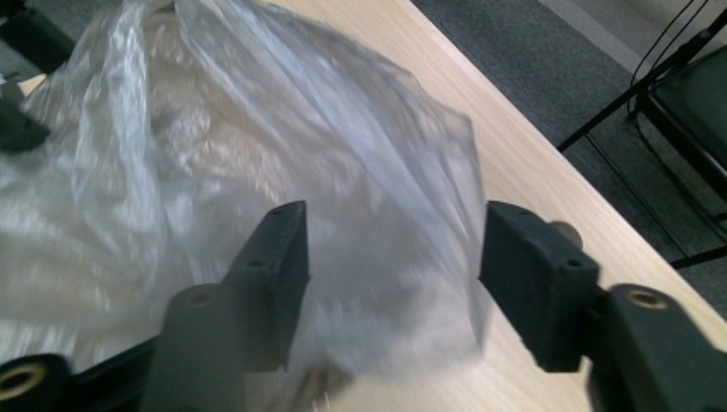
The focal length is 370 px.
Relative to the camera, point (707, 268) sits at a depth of 112.7 cm.
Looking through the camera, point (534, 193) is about 45.3 cm away.
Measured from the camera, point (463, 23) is 140.1 cm away.
